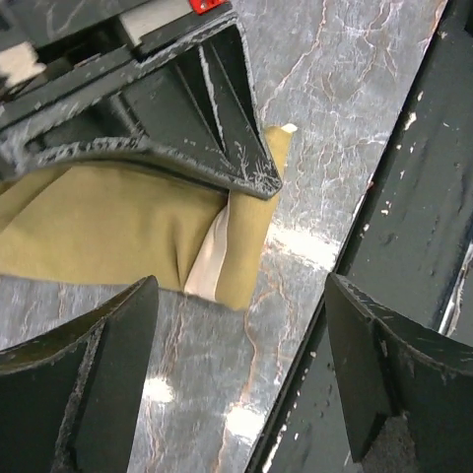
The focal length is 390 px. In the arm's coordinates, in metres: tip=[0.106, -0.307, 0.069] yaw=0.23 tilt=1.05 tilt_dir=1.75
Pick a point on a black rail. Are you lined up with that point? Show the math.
Black rail: at (457, 197)
Going straight down, the gripper lands at: (236, 290)
Gap right in the image ≈ 0.133 m
Gap up in the image ≈ 0.056 m
Image right, in the arm's axes = (cos(yaw), sin(yaw)) = (cos(0.23), sin(0.23)) = (0.974, 0.228)
Image up, in the arm's axes = (-sin(yaw), cos(yaw)) = (-0.228, 0.974)
Move = gap right · image right + gap up · image up = 0.133 · (0.974, 0.228) + 0.056 · (-0.228, 0.974) = (0.117, 0.085) m
Goal = tip + move = (0.106, -0.307) + (0.117, 0.085) = (0.223, -0.222) m
Distance to move = √(0.117² + 0.085²) = 0.145 m
Lined up (within 0.02 m)? 0.145 ≥ 0.02, so no
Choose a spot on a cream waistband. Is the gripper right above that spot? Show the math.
Cream waistband: at (212, 254)
Going straight down, the gripper lands at: (236, 290)
Gap right in the image ≈ -0.011 m
Gap up in the image ≈ 0.018 m
Image right, in the arm's axes = (cos(yaw), sin(yaw)) = (cos(0.23), sin(0.23)) = (0.974, 0.228)
Image up, in the arm's axes = (-sin(yaw), cos(yaw)) = (-0.228, 0.974)
Move = gap right · image right + gap up · image up = -0.011 · (0.974, 0.228) + 0.018 · (-0.228, 0.974) = (-0.015, 0.015) m
Goal = tip + move = (0.106, -0.307) + (-0.015, 0.015) = (0.091, -0.292) m
Distance to move = √((-0.015)² + 0.015²) = 0.021 m
Lined up (within 0.02 m)? 0.021 ≥ 0.02, so no
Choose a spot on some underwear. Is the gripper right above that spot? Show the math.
Underwear: at (93, 222)
Going straight down, the gripper lands at: (236, 290)
Gap right in the image ≈ -0.072 m
Gap up in the image ≈ 0.034 m
Image right, in the arm's axes = (cos(yaw), sin(yaw)) = (cos(0.23), sin(0.23)) = (0.974, 0.228)
Image up, in the arm's axes = (-sin(yaw), cos(yaw)) = (-0.228, 0.974)
Move = gap right · image right + gap up · image up = -0.072 · (0.974, 0.228) + 0.034 · (-0.228, 0.974) = (-0.078, 0.017) m
Goal = tip + move = (0.106, -0.307) + (-0.078, 0.017) = (0.028, -0.290) m
Distance to move = √((-0.078)² + 0.017²) = 0.080 m
Lined up (within 0.02 m)? 0.080 ≥ 0.02, so no
